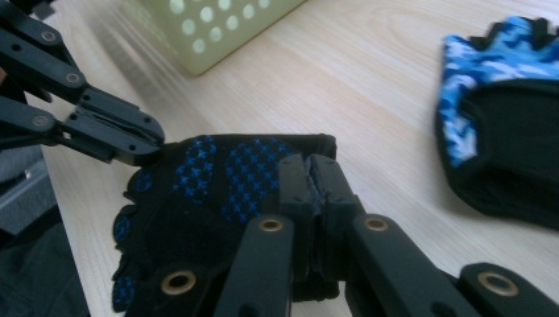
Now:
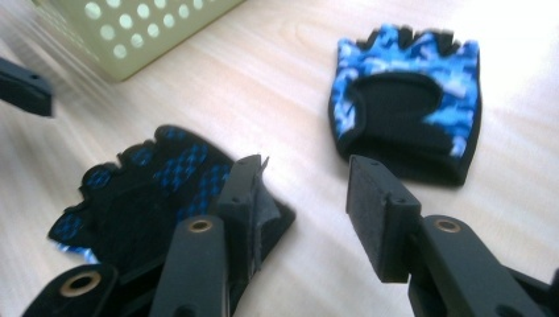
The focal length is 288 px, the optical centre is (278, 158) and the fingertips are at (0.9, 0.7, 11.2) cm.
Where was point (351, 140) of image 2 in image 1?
[473, 171]
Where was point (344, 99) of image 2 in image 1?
[458, 114]
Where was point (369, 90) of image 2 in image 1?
[490, 103]
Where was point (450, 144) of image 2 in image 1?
out of view
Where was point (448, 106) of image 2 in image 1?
out of view
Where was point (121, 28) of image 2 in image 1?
[202, 22]
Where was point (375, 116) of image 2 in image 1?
[503, 141]
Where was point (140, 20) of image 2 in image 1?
[220, 12]
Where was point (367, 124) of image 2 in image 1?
[493, 151]
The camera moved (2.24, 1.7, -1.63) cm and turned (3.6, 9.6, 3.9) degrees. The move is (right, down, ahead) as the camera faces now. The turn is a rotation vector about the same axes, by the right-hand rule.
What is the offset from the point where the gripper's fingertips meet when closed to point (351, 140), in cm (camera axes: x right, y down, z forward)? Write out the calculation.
In image 1: (473, 171)
Lens distortion: small
With the camera's turn undone = (473, 171) rotated by (-3.6, -9.6, -3.9) degrees = (411, 177)
Disparity in x = 411 − 351 = 60 px
Pixels from centre = 411 − 278 = 133 px
Depth = (focal length × move right − pixels from centre × move ahead) / disparity = (288 × 2.24 − 133 × (-1.63)) / 60 = (645.12 − (-216.79)) / 60 = 861.91 / 60 = 14.4 cm
Right of the camera = (x − centre x) × depth / focal length = (351 − 278) × 14.4 / 288 = 3.7 cm
Down from the camera = (y − centre y) × depth / focal length = (140 − 158) × 14.4 / 288 = -0.9 cm
Offset = (right, down, depth) − fingertips = (3.7, -0.9, 14.4) − (0.9, 0.7, 11.2) = (2.8, -1.6, 3.2) cm
If I closed now, would that point be between the fingertips? no
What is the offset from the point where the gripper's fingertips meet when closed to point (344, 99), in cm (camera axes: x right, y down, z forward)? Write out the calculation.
In image 1: (458, 114)
Lens distortion: small
With the camera's turn undone = (458, 114) rotated by (-3.6, -9.6, -3.9) degrees = (393, 126)
Disparity in x = 393 − 344 = 49 px
Pixels from centre = 393 − 278 = 115 px
Depth = (focal length × move right − pixels from centre × move ahead) / disparity = (288 × 2.24 − 115 × (-1.63)) / 49 = (645.12 − (-187.45)) / 49 = 832.57 / 49 = 17.0 cm
Right of the camera = (x − centre x) × depth / focal length = (344 − 278) × 17.0 / 288 = 3.9 cm
Down from the camera = (y − centre y) × depth / focal length = (99 − 158) × 17.0 / 288 = -3.5 cm
Offset = (right, down, depth) − fingertips = (3.9, -3.5, 17.0) − (0.9, 0.7, 11.2) = (3.0, -4.2, 5.8) cm
If I closed now, would that point be between the fingertips? no
